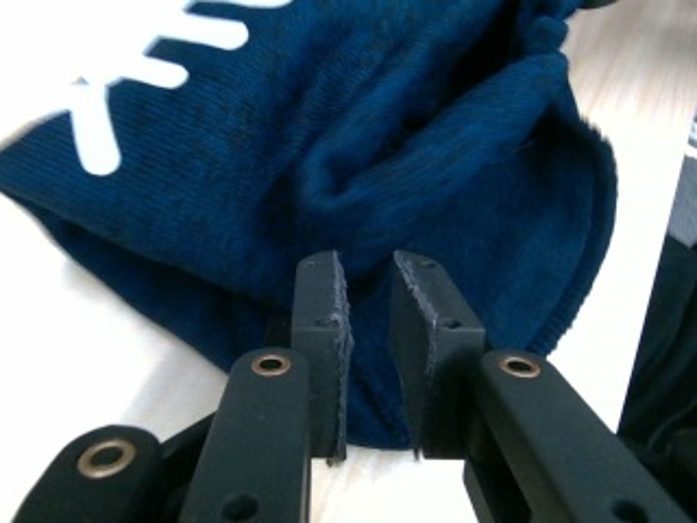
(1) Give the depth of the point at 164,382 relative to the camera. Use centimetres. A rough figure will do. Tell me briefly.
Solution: Looking through the camera, the point at 164,382 is about 16 centimetres away.
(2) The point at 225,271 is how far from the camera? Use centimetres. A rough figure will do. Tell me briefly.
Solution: The depth of the point at 225,271 is 13 centimetres.
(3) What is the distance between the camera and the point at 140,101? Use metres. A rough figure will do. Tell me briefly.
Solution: The point at 140,101 is at a depth of 0.13 metres.
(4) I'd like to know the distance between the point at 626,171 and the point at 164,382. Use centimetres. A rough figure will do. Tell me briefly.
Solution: The 3D distance between the point at 626,171 and the point at 164,382 comes to 22 centimetres.
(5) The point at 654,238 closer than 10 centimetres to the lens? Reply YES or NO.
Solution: NO
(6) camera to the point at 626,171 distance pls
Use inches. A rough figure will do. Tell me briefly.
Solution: From where the picture was taken, the point at 626,171 is about 9 inches away.
